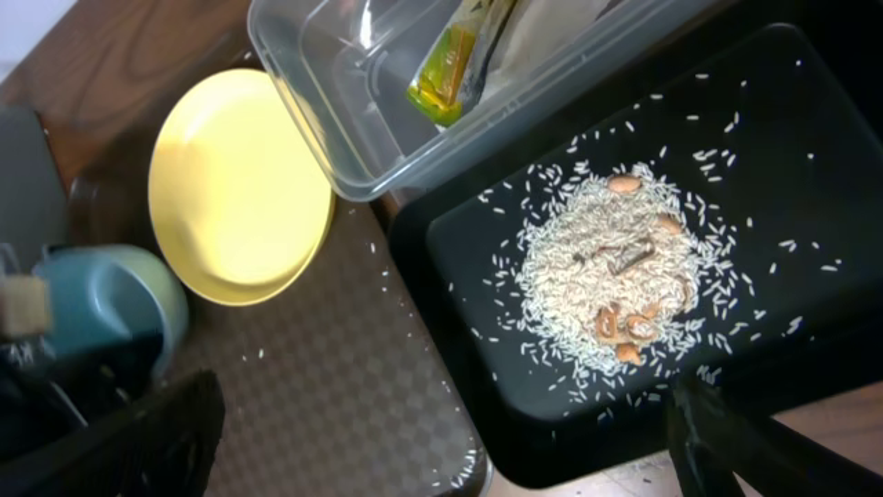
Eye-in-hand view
Question: If the robot picked up the black tray at x=810, y=199, which horizontal direction would it need to carry it to reach the yellow plate at x=240, y=195?
Answer: left

Question: Destination is the yellow plate at x=240, y=195. Moving the black tray at x=810, y=199 there: closer to the camera or farther from the camera?
Answer: farther

